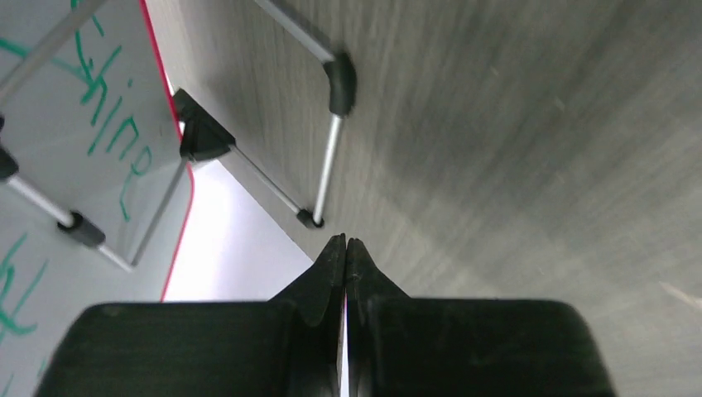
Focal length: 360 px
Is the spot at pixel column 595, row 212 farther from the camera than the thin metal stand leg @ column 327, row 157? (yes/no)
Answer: no
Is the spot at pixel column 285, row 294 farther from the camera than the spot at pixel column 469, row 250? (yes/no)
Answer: no
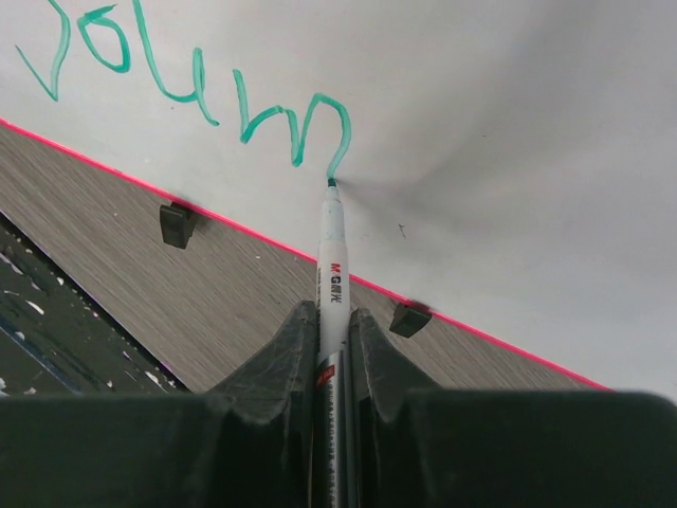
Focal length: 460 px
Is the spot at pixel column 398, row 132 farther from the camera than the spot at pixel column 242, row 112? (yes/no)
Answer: no
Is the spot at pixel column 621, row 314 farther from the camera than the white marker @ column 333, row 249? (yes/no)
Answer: yes
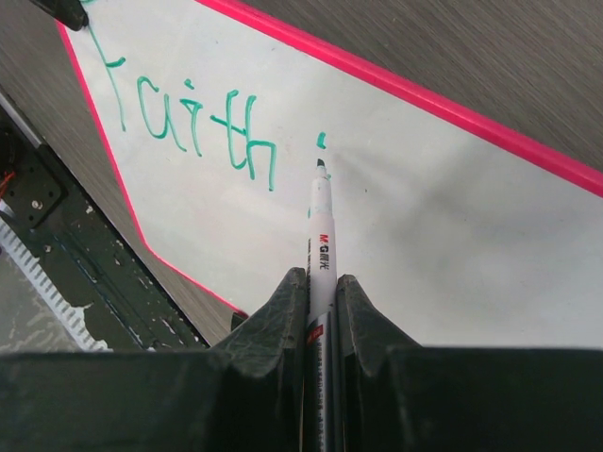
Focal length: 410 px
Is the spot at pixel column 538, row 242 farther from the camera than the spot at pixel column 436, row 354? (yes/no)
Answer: yes
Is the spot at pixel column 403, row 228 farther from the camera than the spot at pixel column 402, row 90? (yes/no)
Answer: yes
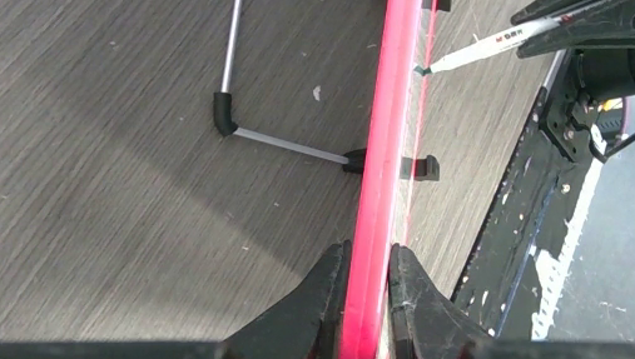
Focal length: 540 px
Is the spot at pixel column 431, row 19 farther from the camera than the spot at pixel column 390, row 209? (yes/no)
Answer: yes
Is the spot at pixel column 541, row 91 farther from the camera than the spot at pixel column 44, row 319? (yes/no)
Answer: yes
